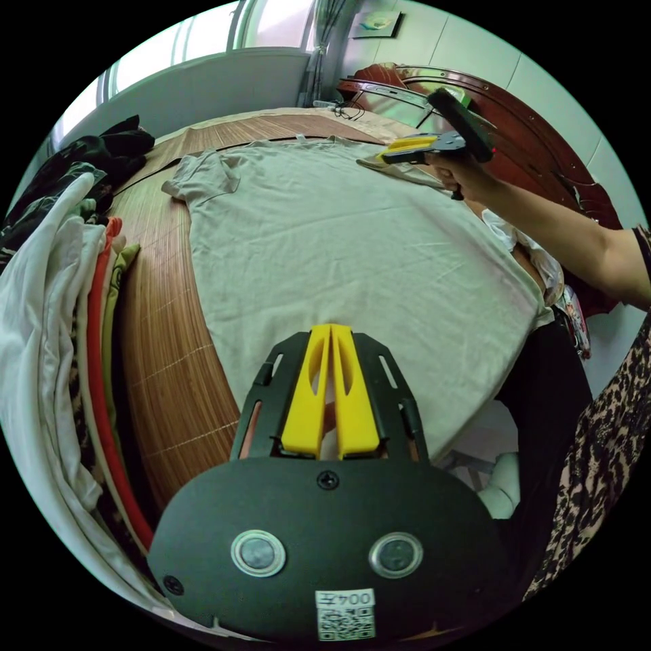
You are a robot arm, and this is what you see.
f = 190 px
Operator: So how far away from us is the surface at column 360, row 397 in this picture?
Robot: 7.7 centimeters
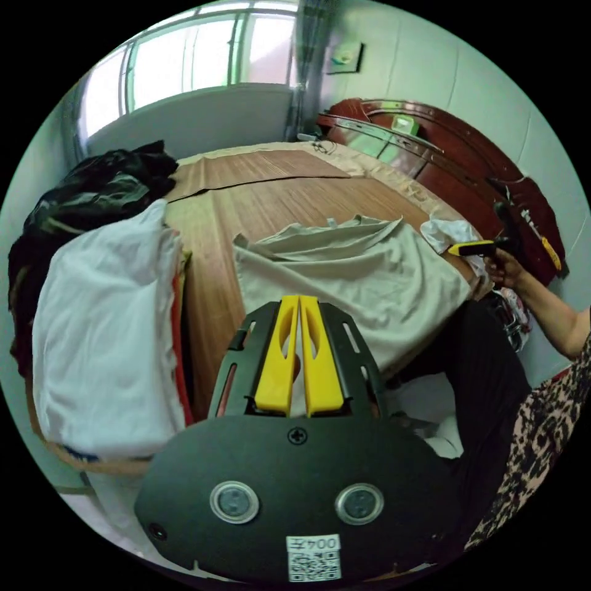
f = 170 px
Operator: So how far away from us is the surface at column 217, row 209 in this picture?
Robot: 51.8 centimeters
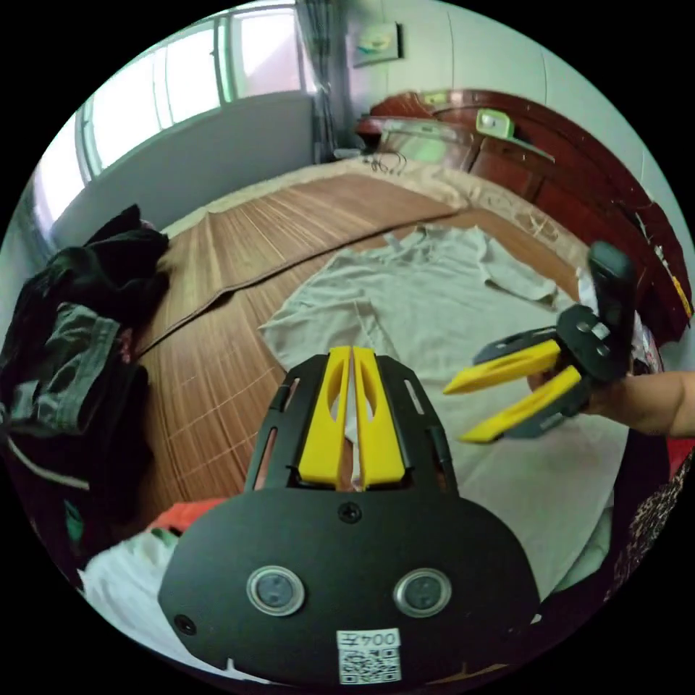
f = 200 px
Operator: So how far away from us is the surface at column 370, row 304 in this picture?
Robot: 33.8 centimeters
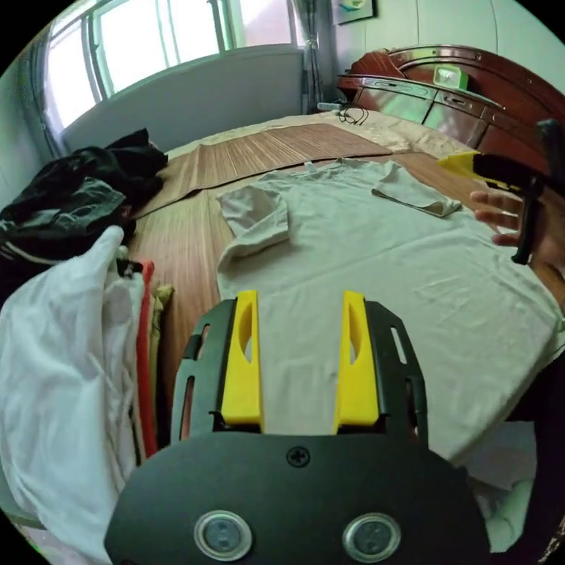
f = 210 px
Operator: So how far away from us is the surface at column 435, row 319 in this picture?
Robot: 26.3 centimeters
